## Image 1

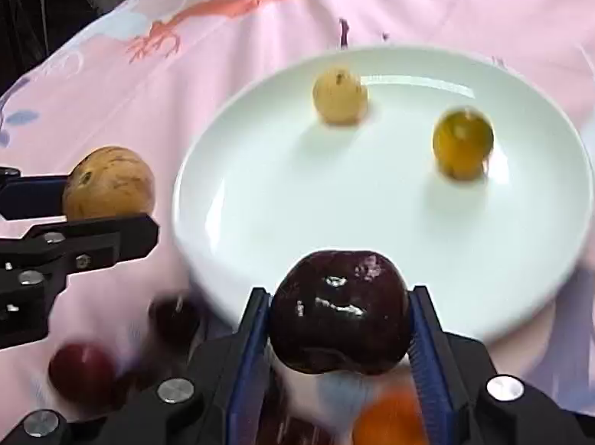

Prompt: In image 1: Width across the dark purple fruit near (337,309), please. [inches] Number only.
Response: 1.3

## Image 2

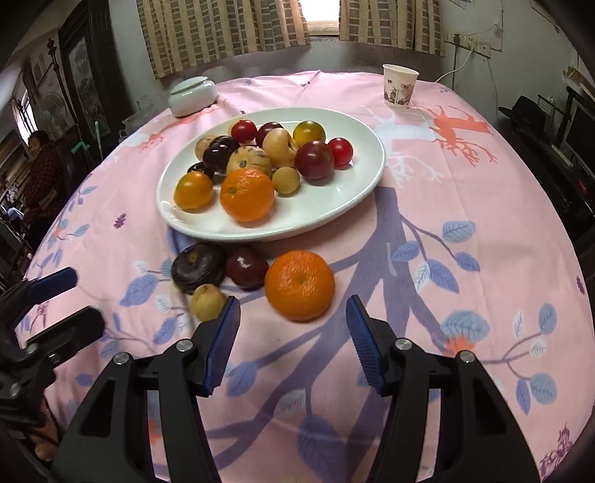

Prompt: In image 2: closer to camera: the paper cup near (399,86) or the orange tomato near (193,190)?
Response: orange tomato

